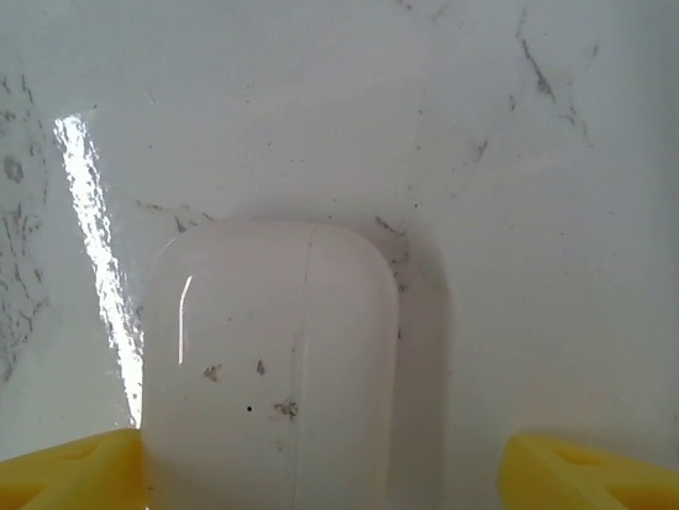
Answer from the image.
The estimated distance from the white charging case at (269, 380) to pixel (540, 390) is 52 millimetres.
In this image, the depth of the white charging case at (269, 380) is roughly 76 millimetres.
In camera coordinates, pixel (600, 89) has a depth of 91 millimetres.
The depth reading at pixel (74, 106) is 99 millimetres.
